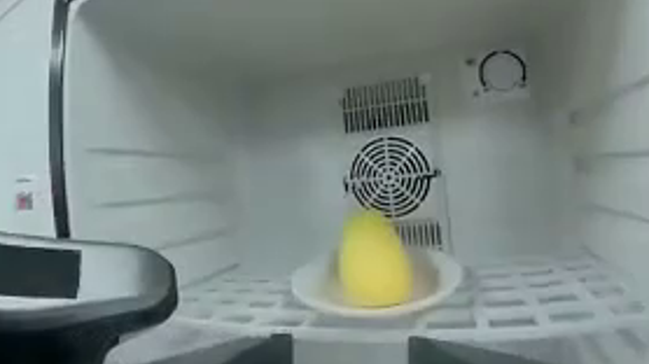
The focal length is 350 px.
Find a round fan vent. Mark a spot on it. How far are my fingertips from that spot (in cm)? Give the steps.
Where the fingertips would meet: at (329, 328), depth ≈ 10.7 cm
Round fan vent: at (391, 180), depth ≈ 34.7 cm
Ahead = object depth - fingertip depth = 34.7 - 10.7 = 24.0 cm
Right of the fingertips ≈ 4.6 cm
Down from the fingertips ≈ -3.4 cm
Distance = √(ahead² + right² + down²) = √(24.0² + 4.6² + (-3.4)²) = 24.7 cm
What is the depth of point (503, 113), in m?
0.323
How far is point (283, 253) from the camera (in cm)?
38.4
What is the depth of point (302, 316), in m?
0.215
